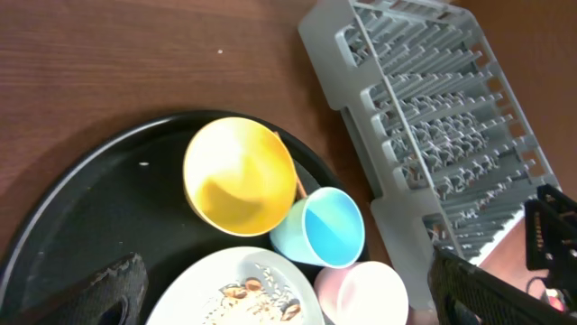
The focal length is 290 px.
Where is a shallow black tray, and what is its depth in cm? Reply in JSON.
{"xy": [113, 211], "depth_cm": 26.1}
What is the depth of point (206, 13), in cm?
39.4
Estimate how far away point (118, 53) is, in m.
0.31
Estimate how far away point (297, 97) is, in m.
0.44
